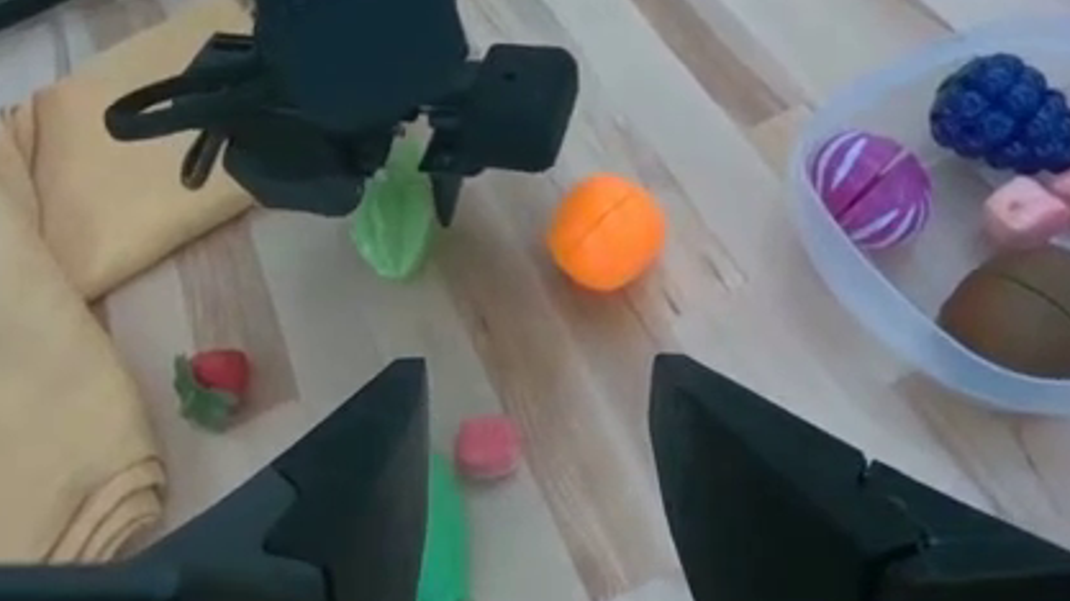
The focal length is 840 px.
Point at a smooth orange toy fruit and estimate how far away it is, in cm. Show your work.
Pixel: (604, 237)
Endpoints: (565, 272), (644, 192)
Span in the image = sqrt((644 - 565)^2 + (272 - 192)^2) = 112 px
Real span: about 5.1 cm
Distance = focal length * real span / span in the image = 840 * 5.1 / 112 = 38.2 cm
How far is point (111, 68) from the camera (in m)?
0.56
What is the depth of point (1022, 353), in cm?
30.4
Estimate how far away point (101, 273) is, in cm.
46.9
